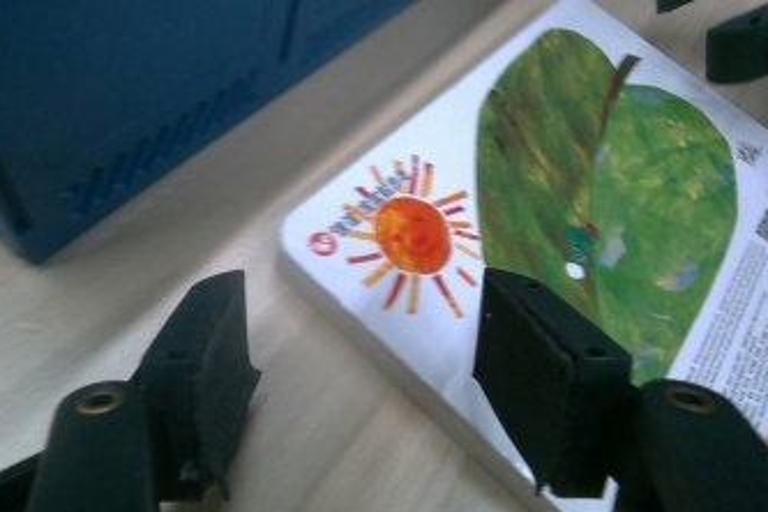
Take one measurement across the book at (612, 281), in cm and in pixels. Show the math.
True size ≈ 12.4 cm
Opposite edges: (431, 100), (763, 432)
Apparent size = √((763 − 431)² + (432 − 100)²) = 470 px
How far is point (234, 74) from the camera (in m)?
0.127
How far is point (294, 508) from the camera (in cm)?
10.8
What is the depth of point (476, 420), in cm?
11.7
